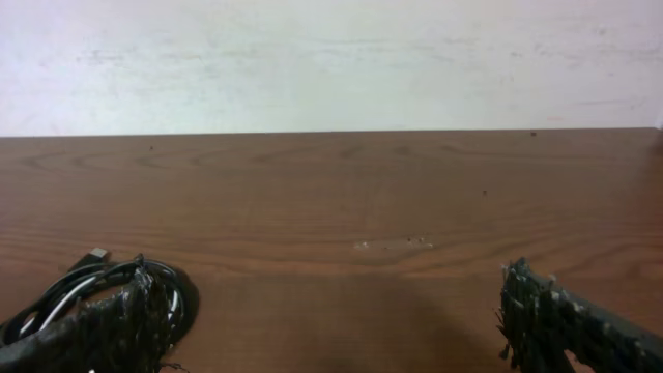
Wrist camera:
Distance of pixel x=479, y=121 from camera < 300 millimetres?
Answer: No
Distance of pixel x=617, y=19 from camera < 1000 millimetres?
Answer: Yes
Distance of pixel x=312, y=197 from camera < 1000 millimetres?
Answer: Yes
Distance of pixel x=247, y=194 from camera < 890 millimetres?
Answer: Yes
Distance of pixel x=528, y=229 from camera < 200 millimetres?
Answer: No
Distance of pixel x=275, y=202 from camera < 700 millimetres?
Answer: Yes
